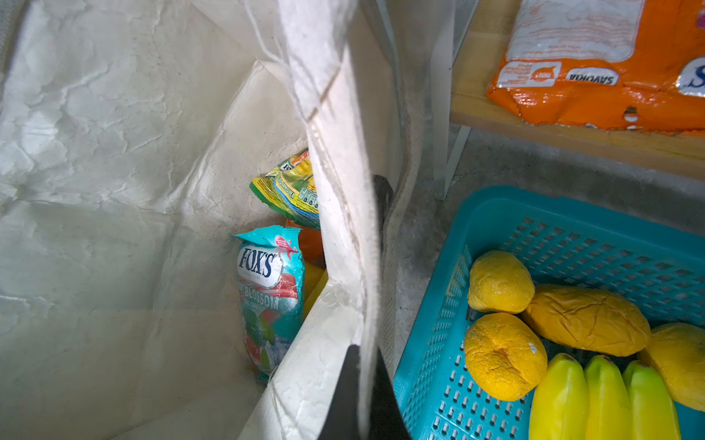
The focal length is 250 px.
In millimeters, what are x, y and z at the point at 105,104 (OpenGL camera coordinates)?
(-172, 70, -165)

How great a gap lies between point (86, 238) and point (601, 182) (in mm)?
474

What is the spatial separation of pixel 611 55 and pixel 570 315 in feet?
0.585

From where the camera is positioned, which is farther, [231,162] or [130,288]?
[231,162]

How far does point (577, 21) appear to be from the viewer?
0.129 metres

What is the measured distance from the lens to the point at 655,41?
0.389 feet

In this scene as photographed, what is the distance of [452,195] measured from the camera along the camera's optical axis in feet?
0.996

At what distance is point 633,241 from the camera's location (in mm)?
165

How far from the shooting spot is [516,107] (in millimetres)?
142

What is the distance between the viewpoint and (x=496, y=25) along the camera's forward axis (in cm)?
16.3

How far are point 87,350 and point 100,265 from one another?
0.056 meters

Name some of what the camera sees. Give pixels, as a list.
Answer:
- strap band (335, 133)

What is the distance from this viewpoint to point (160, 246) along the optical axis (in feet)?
0.740

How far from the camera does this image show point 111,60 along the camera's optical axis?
156 mm

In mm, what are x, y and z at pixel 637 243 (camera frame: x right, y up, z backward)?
(184, -17, -165)

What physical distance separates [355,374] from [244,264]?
0.705 feet

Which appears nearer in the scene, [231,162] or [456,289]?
[456,289]
